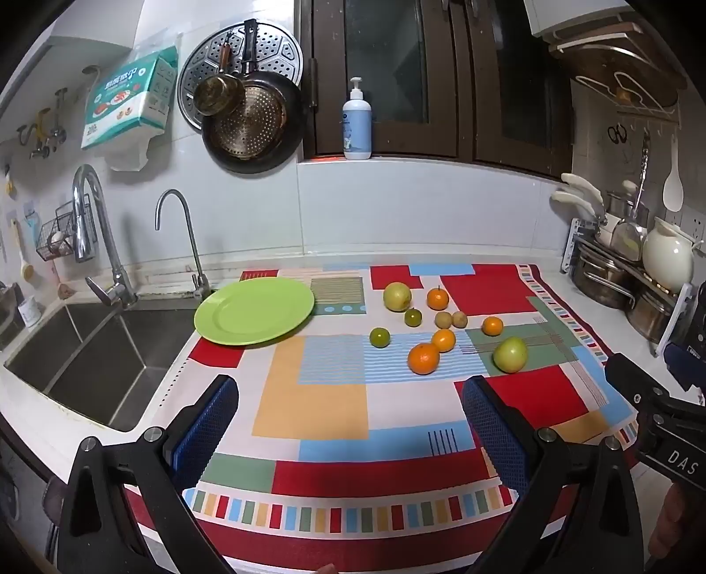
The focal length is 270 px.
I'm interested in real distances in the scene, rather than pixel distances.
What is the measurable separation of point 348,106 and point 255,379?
529 millimetres

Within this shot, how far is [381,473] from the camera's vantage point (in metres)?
0.222

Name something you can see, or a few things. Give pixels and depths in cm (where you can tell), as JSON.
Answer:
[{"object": "steel sink", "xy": [102, 353]}, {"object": "patterned cloth", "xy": [309, 415], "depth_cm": 28.6}, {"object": "empty green plate", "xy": [254, 310], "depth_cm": 47.2}, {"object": "soap bottle", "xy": [358, 122], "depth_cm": 46.9}]

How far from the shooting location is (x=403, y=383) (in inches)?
12.82

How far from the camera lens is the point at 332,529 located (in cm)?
17.2

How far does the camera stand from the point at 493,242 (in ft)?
1.965

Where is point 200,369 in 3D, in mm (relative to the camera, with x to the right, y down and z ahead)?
(-214, 99, 338)

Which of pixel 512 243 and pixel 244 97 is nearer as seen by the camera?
pixel 244 97

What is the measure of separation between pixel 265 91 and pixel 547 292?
0.735 meters

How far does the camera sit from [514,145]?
1.728 ft

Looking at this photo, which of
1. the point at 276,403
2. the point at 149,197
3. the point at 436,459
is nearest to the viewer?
the point at 436,459

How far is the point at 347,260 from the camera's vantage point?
60.3 cm

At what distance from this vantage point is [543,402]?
0.270m

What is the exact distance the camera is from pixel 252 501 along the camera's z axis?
7.46 inches

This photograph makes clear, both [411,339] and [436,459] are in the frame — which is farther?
[411,339]

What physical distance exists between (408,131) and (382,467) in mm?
641

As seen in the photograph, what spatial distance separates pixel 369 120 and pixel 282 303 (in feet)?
1.355

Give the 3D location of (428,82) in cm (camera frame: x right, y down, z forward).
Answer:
(18.3, -50.9, 46.4)
